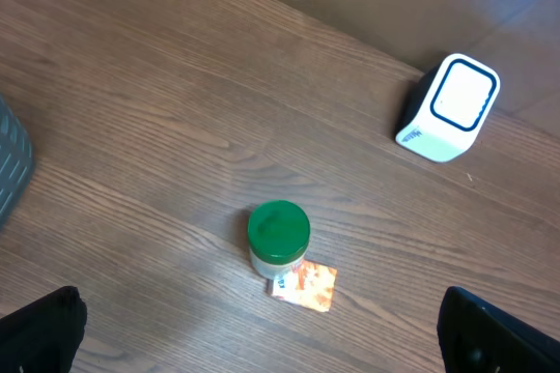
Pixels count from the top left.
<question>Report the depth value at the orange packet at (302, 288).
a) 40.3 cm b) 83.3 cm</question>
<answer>a</answer>
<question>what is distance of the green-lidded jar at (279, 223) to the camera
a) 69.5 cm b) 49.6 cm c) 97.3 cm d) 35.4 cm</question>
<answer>d</answer>
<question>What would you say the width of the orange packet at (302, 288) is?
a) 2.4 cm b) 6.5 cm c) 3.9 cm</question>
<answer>b</answer>
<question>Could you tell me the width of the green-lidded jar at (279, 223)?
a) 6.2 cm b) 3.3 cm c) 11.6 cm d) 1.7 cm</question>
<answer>a</answer>
